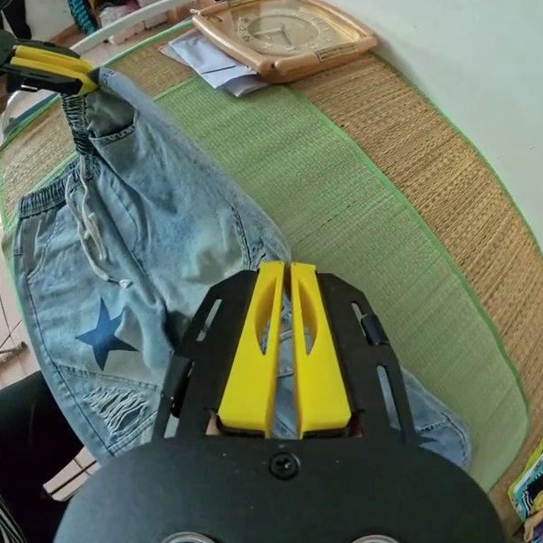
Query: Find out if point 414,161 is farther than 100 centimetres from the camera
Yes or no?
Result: no
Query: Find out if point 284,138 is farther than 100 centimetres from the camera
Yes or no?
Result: no
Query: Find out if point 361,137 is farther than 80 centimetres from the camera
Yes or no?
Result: no
